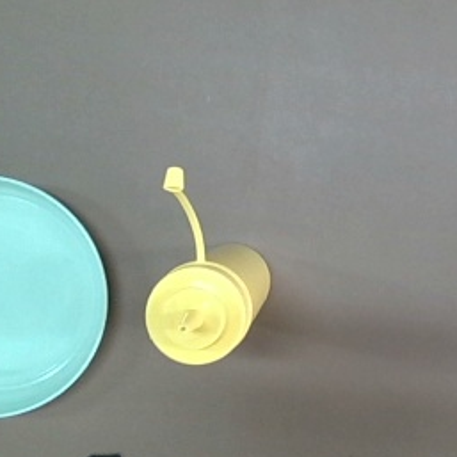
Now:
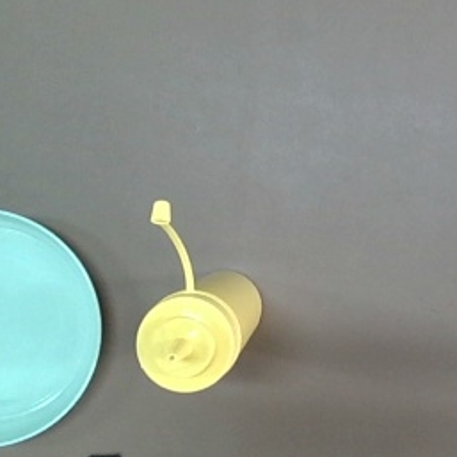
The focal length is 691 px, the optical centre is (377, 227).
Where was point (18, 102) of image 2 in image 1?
[25, 67]
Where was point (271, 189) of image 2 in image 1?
[281, 161]
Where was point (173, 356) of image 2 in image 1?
[184, 327]
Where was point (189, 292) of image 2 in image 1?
[200, 263]
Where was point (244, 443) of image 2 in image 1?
[250, 418]
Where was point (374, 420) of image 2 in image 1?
[382, 398]
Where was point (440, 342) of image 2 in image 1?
[450, 320]
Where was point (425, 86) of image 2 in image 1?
[441, 59]
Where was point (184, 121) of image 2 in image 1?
[194, 91]
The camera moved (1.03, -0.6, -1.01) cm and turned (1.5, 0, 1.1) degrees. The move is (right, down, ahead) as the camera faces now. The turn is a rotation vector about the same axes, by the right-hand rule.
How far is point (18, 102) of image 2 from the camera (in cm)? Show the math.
Same point in image 1: (25, 67)
Lens distortion: small
Corrected for the turn = (25, 67) rotated by (-1.5, 0, -1.1) degrees = (24, 93)
Disparity in y = 93 - 102 = -9 px, too small to triangulate
Depth by eye ≈ 58.0 cm
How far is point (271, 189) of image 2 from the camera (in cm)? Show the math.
Same point in image 1: (281, 161)
Lens distortion: small
Corrected for the turn = (281, 161) rotated by (-1.5, 0, -1.1) degrees = (280, 181)
Disparity in x = 280 - 271 = 9 px, too small to triangulate
Depth by eye ≈ 59.3 cm
